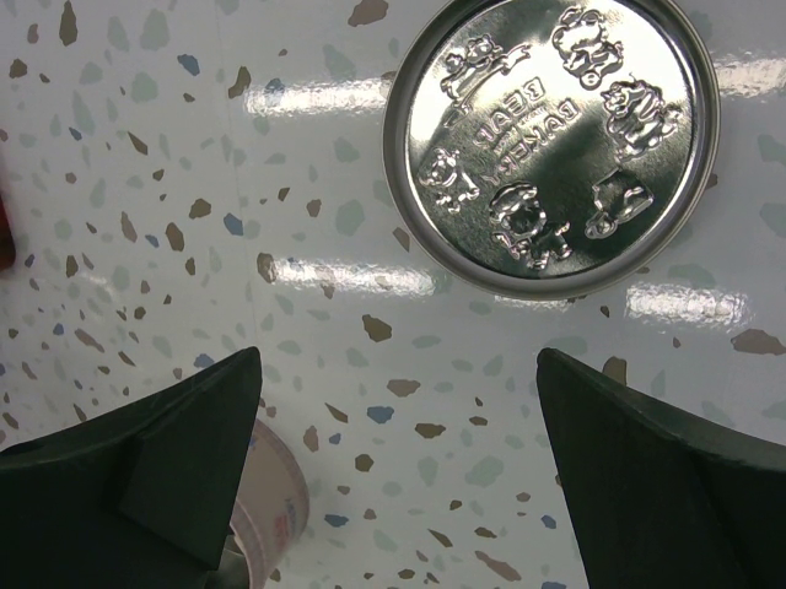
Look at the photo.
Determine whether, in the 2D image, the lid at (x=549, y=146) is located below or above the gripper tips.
Above.
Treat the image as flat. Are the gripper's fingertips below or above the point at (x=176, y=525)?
Above.
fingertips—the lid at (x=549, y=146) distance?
0.126 m.
